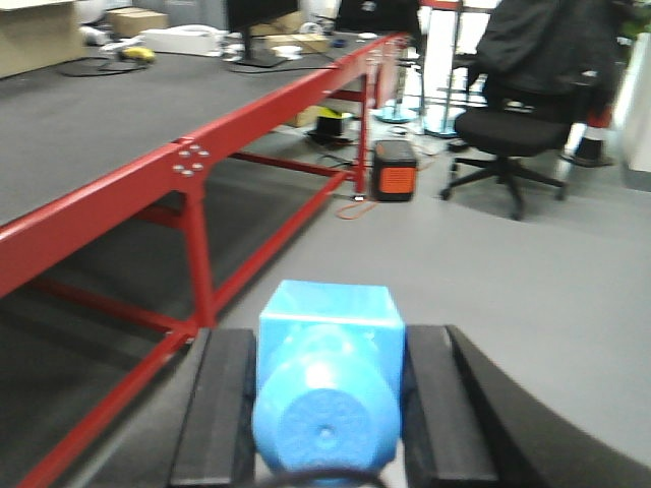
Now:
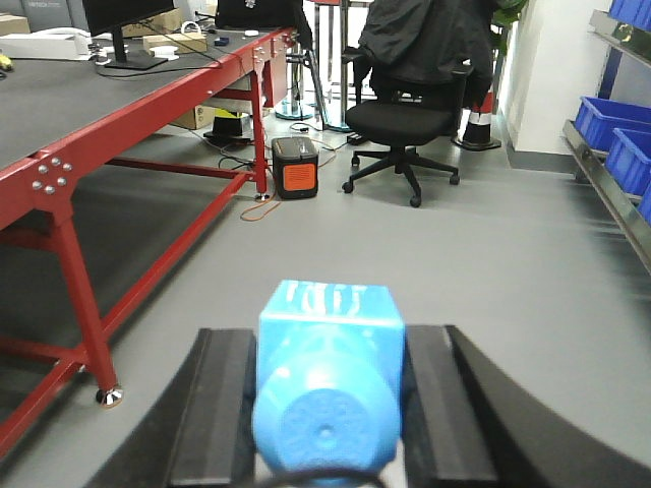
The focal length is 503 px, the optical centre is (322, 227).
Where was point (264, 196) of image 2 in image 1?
[361, 196]
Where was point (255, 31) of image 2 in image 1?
[372, 33]
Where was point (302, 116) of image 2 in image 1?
[401, 120]
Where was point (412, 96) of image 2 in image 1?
[521, 105]
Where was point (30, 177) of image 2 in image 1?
[173, 161]
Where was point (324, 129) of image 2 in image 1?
[424, 134]
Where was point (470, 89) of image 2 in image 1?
[587, 102]
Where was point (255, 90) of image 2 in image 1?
[364, 92]
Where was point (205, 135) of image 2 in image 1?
[309, 133]
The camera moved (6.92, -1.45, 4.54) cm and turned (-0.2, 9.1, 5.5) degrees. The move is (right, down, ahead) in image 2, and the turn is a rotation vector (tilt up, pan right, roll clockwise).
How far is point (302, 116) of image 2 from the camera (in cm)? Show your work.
Same point in image 1: (401, 120)
Lens distortion: small
With the camera's turn undone = (401, 120) rotated by (0.2, -9.1, -5.5) degrees = (310, 116)
Parallax in x = 310 - 302 = 8 px, too small to triangulate
Estimated depth ~ 359.4 cm
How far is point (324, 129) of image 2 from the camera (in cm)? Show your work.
Same point in image 1: (424, 134)
Lens distortion: small
With the camera's turn undone = (424, 134) rotated by (0.2, -9.1, -5.5) degrees = (334, 128)
Parallax in x = 334 - 324 = 10 px
Pixels from centre = 334 - 322 = 12 px
Depth = (focal length * move right - pixels from centre * move ahead) / parallax = (503 * 6.92 - 12 * 4.54) / 10 = (3480.76 - 54.48) / 10 = 3426.28 / 10 = 342.6 cm
